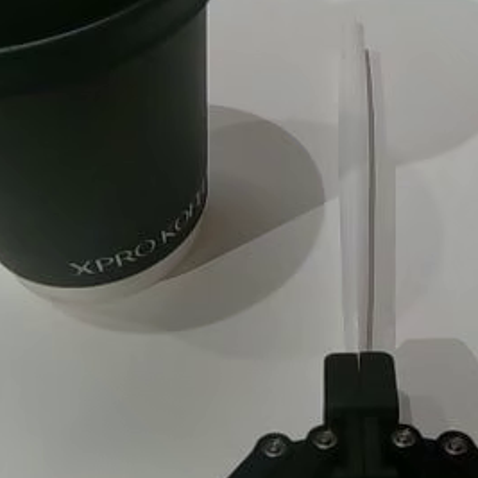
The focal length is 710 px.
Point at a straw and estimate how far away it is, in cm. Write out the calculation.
Pixel: (364, 201)
Endpoints: (339, 184), (394, 184)
Apparent size = 394 - 339 = 55 px
True size ~ 1.8 cm
Depth = focal length * true size / apparent size = 710 * 1.8 / 55 = 23.2 cm
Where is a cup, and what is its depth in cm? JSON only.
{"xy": [25, 56], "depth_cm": 12.3}
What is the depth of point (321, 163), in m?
0.241
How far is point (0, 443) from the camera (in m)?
0.177
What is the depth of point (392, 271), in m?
0.212
